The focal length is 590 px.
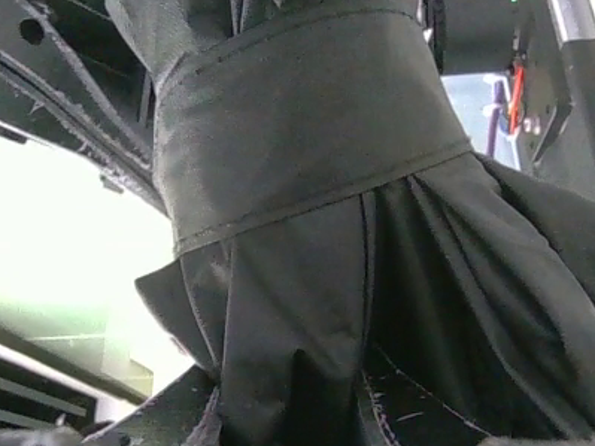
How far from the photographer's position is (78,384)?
14.519ft

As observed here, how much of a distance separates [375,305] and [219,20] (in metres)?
0.06

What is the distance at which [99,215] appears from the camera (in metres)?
2.80

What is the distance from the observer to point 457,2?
42.8cm

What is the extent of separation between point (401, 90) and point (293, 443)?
0.07 metres

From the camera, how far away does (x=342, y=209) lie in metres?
0.11

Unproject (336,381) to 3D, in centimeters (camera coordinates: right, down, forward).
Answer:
(0.7, 2.9, 10.6)

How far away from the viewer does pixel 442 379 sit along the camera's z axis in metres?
0.11

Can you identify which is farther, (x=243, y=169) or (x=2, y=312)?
(x=2, y=312)

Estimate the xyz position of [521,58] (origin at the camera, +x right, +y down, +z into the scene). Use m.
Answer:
(0.167, -0.123, 0.440)

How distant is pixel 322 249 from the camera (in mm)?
109

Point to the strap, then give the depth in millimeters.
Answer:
(297, 134), 109 millimeters

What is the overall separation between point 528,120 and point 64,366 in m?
4.40

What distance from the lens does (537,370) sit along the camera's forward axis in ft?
0.37

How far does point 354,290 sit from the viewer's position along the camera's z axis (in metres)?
0.11

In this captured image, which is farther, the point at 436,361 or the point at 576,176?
the point at 576,176

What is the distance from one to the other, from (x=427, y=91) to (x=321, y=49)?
0.081 ft

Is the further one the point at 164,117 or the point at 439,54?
the point at 439,54
